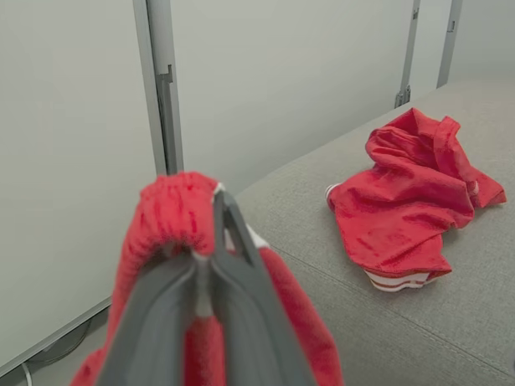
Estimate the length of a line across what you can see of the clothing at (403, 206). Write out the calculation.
Real span ~ 16.8 cm
Endpoints: (344, 247), (468, 162)
Span in the image = sqrt((468 - 344)**2 + (247 - 162)**2) = 150 px
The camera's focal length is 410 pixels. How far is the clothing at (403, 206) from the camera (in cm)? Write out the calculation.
Distance from the camera = focal length * real span / span in the image = 410 * 16.8 / 150 = 45.9 cm
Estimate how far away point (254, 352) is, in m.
0.064
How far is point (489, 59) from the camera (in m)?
1.293
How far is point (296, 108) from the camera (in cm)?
109.8
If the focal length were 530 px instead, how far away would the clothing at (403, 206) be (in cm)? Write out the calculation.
Distance from the camera = focal length * real span / span in the image = 530 * 16.8 / 150 = 59.4 cm
